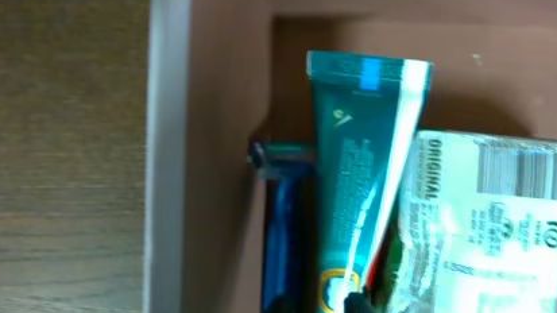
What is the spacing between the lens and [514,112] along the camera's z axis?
0.479ft

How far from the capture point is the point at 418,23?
15.1cm

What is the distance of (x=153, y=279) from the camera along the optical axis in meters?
0.085

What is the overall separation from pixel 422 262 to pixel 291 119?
7.0cm

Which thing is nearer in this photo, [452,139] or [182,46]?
[182,46]

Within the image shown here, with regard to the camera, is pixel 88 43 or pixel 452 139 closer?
pixel 452 139

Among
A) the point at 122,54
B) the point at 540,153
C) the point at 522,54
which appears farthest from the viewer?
the point at 122,54

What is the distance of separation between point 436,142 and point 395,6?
0.167ft

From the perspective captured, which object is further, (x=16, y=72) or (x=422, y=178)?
(x=16, y=72)

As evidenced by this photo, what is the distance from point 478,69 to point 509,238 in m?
0.062

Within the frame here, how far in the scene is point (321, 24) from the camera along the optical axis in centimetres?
15.7

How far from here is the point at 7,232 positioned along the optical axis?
0.188 metres

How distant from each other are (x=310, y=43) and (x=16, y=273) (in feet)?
0.492

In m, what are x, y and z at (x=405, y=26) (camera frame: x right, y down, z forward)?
(0.045, -0.046, 0.152)

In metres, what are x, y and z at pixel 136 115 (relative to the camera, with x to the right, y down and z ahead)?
(-0.054, -0.016, 0.175)

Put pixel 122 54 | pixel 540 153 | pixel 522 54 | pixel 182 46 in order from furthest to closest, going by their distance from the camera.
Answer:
pixel 122 54
pixel 522 54
pixel 540 153
pixel 182 46

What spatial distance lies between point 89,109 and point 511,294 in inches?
6.41

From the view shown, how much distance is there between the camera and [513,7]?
0.432 feet

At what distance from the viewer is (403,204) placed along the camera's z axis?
119mm

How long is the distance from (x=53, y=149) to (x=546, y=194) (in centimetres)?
17.8

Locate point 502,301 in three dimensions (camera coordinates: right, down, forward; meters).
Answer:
(0.064, 0.041, 0.118)

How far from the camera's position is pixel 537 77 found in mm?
144

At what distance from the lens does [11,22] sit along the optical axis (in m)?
0.184
